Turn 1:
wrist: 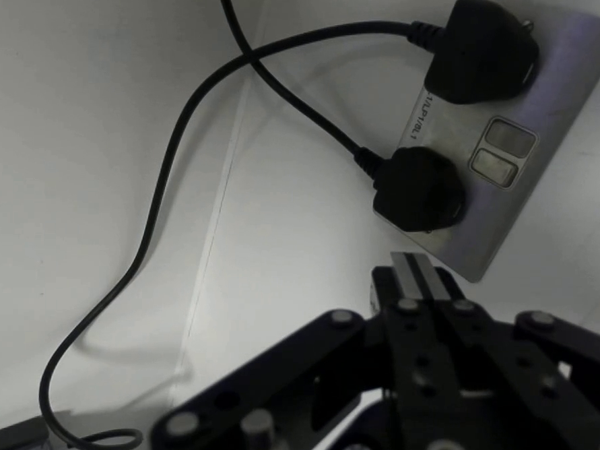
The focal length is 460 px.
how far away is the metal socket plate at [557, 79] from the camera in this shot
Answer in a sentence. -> The metal socket plate at [557, 79] sits 0.221 m from the camera.
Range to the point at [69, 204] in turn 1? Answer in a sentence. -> The point at [69, 204] in turn 1 appears at a camera distance of 0.353 m.
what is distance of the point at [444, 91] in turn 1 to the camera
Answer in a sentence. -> The point at [444, 91] in turn 1 has a depth from the camera of 0.237 m.
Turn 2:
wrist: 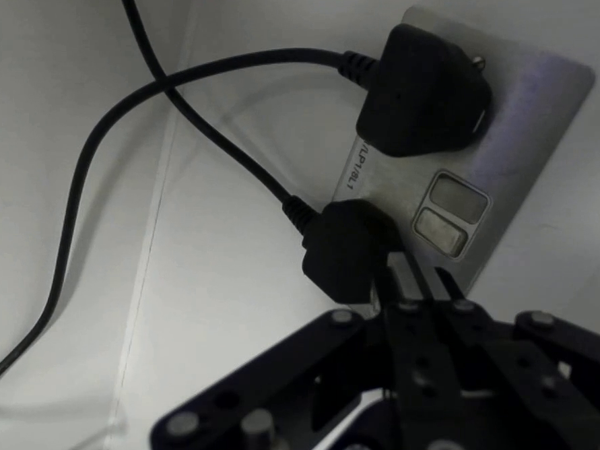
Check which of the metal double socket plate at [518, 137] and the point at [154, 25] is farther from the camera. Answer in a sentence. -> Of the metal double socket plate at [518, 137] and the point at [154, 25], the more distant from the viewpoint is the point at [154, 25].
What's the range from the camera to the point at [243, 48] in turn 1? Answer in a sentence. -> The picture puts the point at [243, 48] in turn 1 at a depth of 0.322 m.
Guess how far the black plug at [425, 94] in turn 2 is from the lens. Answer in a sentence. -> By my estimate, the black plug at [425, 94] in turn 2 is 0.177 m from the camera.
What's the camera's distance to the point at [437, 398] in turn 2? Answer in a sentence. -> The range from the camera to the point at [437, 398] in turn 2 is 0.083 m.
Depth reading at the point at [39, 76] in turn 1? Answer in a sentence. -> The distance from the camera to the point at [39, 76] in turn 1 is 0.294 m.
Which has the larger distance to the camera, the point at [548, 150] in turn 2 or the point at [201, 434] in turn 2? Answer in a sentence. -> Between the point at [548, 150] in turn 2 and the point at [201, 434] in turn 2, the one lying at greater depth is the point at [548, 150] in turn 2.
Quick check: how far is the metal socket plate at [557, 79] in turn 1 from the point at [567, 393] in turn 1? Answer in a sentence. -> Measured point to point, the metal socket plate at [557, 79] in turn 1 and the point at [567, 393] in turn 1 are 0.188 m apart.
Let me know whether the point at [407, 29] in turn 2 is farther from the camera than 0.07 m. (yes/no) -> yes
